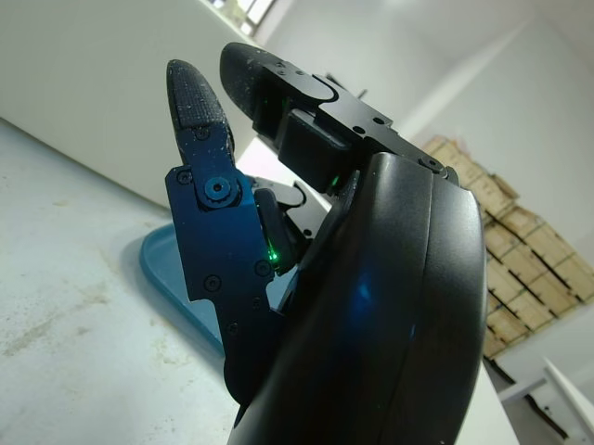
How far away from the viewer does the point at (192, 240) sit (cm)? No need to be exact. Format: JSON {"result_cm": 7}
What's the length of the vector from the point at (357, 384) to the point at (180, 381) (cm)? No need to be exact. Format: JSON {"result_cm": 15}
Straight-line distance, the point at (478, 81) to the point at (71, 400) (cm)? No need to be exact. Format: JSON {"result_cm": 303}
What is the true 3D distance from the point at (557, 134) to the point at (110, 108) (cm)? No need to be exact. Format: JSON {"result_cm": 318}
